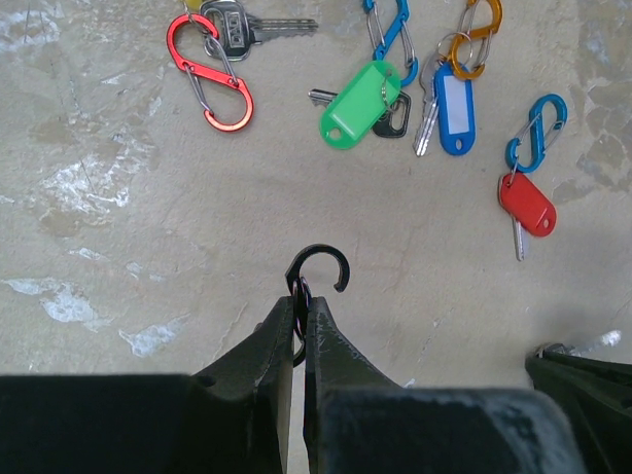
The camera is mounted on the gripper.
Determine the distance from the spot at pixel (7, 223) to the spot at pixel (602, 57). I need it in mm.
326 mm
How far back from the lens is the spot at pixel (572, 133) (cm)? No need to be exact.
24 cm
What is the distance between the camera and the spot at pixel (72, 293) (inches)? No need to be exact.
7 in
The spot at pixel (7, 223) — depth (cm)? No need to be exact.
16 cm
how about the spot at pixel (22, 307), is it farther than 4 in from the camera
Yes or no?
yes
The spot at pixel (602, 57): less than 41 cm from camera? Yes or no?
yes
